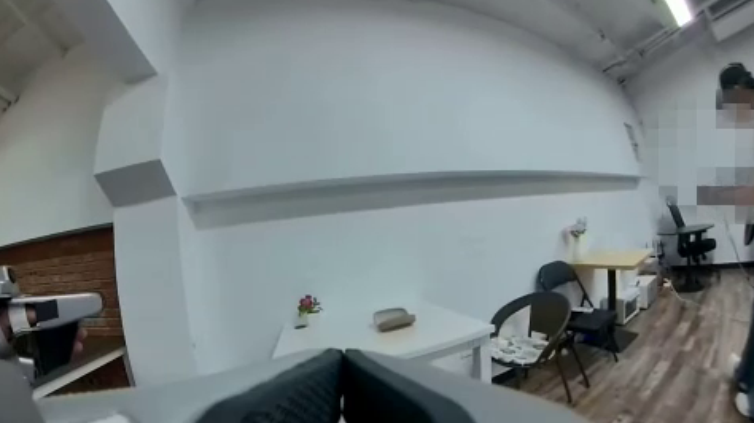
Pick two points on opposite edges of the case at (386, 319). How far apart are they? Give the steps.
Actual span ~ 17.2 cm
Endpoints: (372, 322), (413, 316)
Span in the image = sqrt((413 - 372)**2 + (322 - 316)**2) = 41 px
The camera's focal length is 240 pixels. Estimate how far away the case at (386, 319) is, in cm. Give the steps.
Depth = focal length * actual span / span in the image = 240 * 17.2 / 41 = 100.7 cm
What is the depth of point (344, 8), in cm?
136.7
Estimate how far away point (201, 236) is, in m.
1.224
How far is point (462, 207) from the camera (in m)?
1.471
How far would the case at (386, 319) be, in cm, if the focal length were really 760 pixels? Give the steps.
Depth = focal length * actual span / span in the image = 760 * 17.2 / 41 = 318.8 cm
